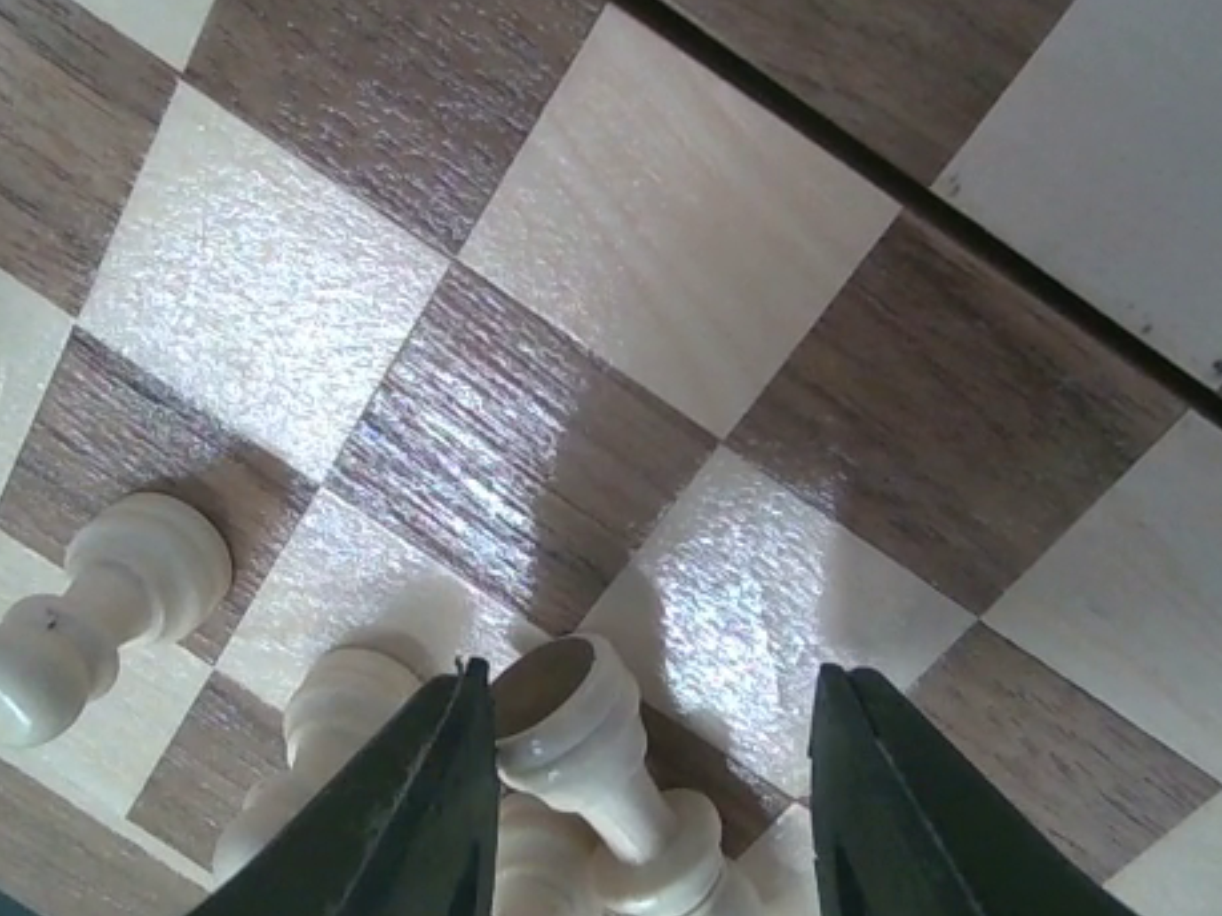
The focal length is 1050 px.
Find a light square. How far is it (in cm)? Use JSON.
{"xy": [251, 283], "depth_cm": 10.2}
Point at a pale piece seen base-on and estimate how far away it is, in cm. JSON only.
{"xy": [150, 563], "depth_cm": 10.6}
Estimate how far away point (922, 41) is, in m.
0.084
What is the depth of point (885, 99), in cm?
8.6
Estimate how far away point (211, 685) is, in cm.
12.1
